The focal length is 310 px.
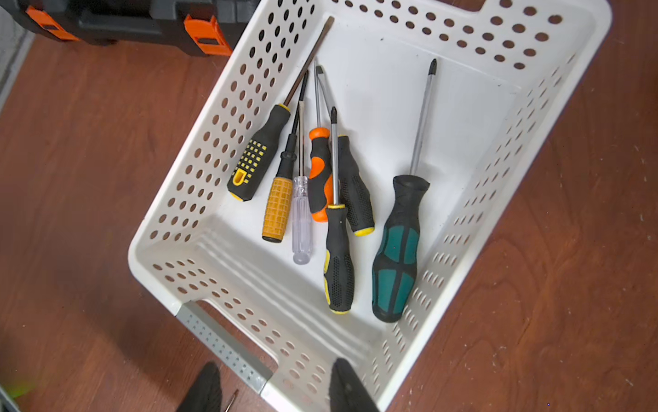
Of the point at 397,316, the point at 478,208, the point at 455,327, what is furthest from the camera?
the point at 455,327

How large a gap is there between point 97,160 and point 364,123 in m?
0.32

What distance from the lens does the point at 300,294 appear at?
0.933 feet

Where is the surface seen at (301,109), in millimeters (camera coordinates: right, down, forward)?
(-29, -87, 296)

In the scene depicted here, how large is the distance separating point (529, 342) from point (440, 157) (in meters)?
0.14

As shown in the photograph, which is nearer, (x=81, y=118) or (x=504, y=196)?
(x=504, y=196)

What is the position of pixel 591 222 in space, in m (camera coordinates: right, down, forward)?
(0.188, 0.011, 0.264)

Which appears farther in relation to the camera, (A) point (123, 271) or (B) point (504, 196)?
(A) point (123, 271)

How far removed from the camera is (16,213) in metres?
0.35

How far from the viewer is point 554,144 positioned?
27.3cm

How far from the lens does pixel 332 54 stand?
0.30m

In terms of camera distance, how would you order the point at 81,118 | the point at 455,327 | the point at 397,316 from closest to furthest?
the point at 397,316 < the point at 455,327 < the point at 81,118

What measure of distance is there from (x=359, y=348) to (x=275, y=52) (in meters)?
0.25

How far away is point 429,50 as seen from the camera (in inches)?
11.44

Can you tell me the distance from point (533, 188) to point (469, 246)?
0.373ft

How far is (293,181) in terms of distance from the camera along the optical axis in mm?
289

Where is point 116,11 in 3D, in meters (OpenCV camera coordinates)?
(-0.253, -0.218, 0.328)

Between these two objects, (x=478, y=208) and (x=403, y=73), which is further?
(x=403, y=73)

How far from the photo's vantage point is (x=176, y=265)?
0.844 ft

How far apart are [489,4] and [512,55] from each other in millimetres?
46

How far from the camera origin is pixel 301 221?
282mm

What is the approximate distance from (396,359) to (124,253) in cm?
30.0

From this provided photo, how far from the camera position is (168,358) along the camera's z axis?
0.982 ft
